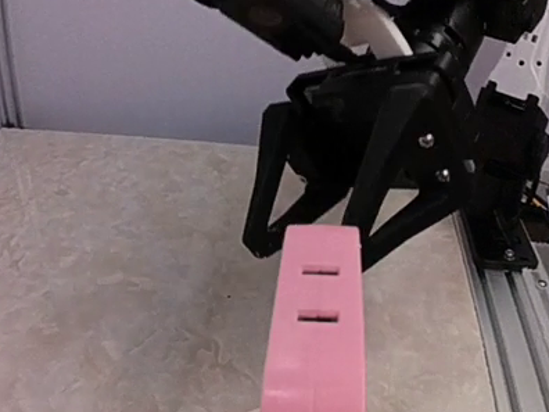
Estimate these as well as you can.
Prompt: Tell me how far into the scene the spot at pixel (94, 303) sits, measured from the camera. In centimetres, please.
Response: 40 cm.

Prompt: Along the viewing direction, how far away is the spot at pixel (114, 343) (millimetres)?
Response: I'd say 365 mm.

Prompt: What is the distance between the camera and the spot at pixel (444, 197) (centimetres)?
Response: The spot at pixel (444, 197) sits about 22 cm away.

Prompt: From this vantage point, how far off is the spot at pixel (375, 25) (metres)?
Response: That's 0.22 m.

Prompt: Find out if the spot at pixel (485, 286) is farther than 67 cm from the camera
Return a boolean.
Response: False

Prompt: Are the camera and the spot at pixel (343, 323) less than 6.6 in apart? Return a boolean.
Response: True

